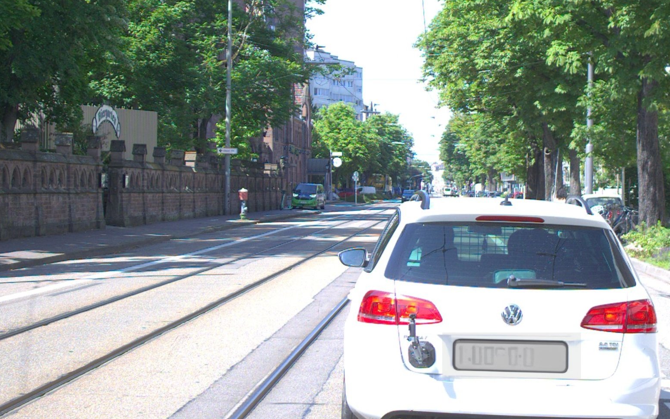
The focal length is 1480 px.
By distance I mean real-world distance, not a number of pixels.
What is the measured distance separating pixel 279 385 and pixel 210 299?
850 centimetres

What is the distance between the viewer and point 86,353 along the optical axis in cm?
1324

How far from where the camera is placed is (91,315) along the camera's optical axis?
57.4 ft

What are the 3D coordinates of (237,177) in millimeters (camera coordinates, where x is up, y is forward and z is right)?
(1558, 73175, -4833)

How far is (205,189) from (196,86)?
228 inches

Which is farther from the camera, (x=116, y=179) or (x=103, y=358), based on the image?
(x=116, y=179)

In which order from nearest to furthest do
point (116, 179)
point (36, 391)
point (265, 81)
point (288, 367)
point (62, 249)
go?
point (36, 391)
point (288, 367)
point (62, 249)
point (116, 179)
point (265, 81)

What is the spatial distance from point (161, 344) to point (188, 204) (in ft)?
150

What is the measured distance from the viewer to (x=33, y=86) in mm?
46574

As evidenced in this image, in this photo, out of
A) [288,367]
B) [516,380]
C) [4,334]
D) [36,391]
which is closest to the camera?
[516,380]

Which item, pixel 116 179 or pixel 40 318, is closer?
pixel 40 318

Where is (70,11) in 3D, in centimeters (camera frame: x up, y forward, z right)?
(612, 4622, -828)

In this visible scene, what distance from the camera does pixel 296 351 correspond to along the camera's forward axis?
543 inches

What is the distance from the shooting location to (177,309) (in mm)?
18140

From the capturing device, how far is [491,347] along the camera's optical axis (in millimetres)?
7469

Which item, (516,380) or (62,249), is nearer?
(516,380)

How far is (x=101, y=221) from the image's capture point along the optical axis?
1782 inches

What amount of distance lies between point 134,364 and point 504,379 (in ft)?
19.7

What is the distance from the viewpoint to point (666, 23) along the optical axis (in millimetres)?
29703

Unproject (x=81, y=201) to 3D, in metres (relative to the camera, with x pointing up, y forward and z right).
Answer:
(0.22, 43.06, -7.36)

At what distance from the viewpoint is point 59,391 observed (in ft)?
36.7

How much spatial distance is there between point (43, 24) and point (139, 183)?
8.02 m

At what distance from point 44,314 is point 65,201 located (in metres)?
24.6
